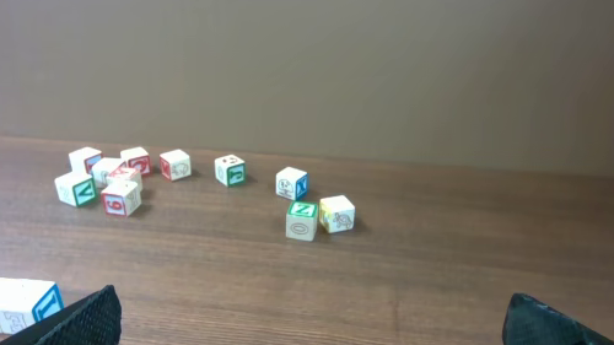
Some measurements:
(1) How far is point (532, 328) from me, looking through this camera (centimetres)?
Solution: 8.3 centimetres
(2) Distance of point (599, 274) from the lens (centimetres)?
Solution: 40.4 centimetres
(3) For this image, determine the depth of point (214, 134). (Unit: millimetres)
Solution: 637 millimetres
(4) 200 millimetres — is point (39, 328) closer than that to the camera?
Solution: Yes
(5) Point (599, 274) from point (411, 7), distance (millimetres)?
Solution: 387 millimetres
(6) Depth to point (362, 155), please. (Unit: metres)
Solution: 0.634 metres
